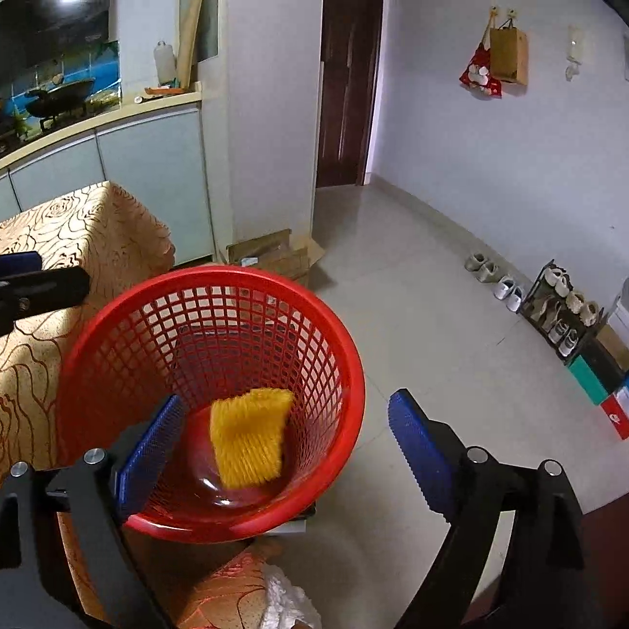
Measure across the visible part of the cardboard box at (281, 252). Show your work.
True size ≈ 26.7 cm
Opposite edges: (242, 241), (315, 263)
Size in the image = √((315 − 242)² + (263 − 241)²) = 76 px
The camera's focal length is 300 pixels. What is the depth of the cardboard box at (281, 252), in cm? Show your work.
Depth = focal length × true size ÷ size in the image = 300 × 26.7 ÷ 76 = 105.4 cm
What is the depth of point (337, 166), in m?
1.97
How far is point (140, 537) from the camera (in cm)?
19.6
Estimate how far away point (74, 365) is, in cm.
16.9
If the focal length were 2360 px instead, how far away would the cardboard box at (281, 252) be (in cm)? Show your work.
Depth = focal length × true size ÷ size in the image = 2360 × 26.7 ÷ 76 = 829.1 cm
